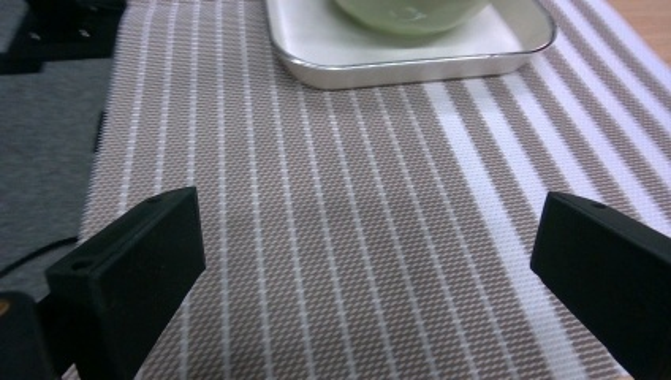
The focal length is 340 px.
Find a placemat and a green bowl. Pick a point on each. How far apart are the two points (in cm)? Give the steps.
Placemat: pixel (374, 187), depth ≈ 14.4 cm
Green bowl: pixel (409, 18), depth ≈ 17.6 cm
Gap across the image ≈ 9.0 cm
Depth gap = 17.6 - 14.4 = 3.2 cm
Distance = √(gap across the image² + depth gap²) = √(9.0² + 3.2²) = 9.6 cm
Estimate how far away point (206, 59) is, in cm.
18.0
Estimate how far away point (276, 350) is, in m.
0.110
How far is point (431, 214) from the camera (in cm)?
13.9
